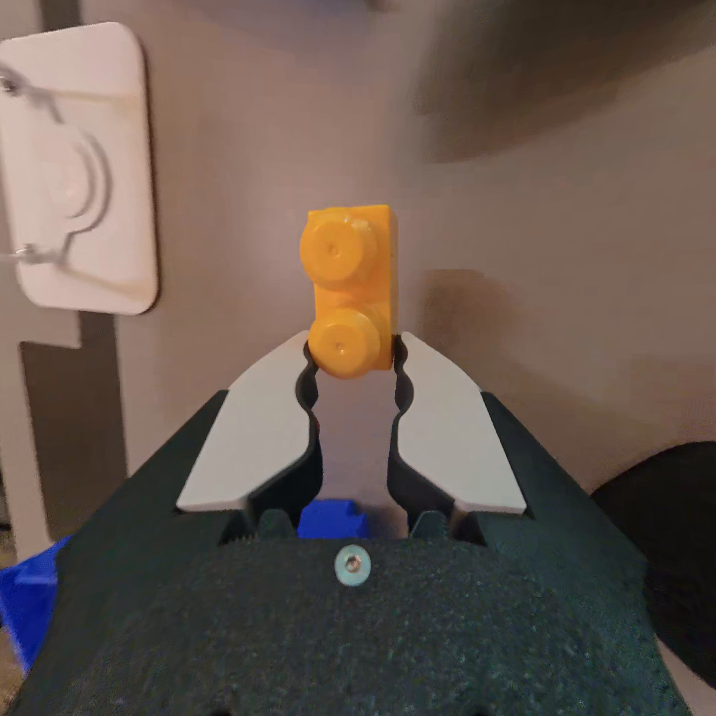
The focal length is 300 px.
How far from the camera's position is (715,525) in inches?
7.39

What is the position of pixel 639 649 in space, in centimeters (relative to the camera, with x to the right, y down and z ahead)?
(4.1, 4.3, 4.4)

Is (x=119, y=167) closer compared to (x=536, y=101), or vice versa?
(x=536, y=101)

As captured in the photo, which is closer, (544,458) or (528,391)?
(544,458)

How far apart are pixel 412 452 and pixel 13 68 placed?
0.46 meters

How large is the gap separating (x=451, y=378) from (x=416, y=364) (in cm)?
1.3

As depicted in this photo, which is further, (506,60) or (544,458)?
(506,60)

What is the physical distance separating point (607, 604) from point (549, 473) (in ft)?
0.08

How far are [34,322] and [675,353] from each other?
56.1 cm

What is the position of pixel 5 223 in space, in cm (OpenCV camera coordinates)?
(-35.6, -13.5, 30.3)

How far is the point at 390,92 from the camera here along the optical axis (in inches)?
8.01

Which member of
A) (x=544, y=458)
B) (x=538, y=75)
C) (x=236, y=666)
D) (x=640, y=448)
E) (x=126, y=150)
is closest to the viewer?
(x=236, y=666)

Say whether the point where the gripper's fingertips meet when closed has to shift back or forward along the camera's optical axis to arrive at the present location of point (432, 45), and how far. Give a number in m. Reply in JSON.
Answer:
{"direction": "forward", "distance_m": 0.049}

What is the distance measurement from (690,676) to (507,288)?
0.32m

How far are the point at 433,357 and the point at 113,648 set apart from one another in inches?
3.90

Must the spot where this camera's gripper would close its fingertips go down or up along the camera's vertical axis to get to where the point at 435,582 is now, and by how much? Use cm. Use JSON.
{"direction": "down", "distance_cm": 4.4}

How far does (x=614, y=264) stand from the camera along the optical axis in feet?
0.63

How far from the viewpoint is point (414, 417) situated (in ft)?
0.27

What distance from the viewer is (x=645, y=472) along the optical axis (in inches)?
7.88

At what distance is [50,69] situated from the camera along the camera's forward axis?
255 millimetres

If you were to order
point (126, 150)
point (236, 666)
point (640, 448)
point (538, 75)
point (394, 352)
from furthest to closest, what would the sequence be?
1. point (126, 150)
2. point (640, 448)
3. point (538, 75)
4. point (394, 352)
5. point (236, 666)

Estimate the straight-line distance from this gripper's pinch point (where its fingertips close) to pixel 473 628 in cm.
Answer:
11.3

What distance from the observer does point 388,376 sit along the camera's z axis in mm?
240

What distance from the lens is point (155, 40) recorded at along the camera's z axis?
234 mm

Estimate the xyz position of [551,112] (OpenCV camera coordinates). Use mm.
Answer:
(119, -151, 185)

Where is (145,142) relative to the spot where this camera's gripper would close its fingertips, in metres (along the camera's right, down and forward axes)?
(-0.173, -0.168, 0.103)

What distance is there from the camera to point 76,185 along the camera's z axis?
0.26 m
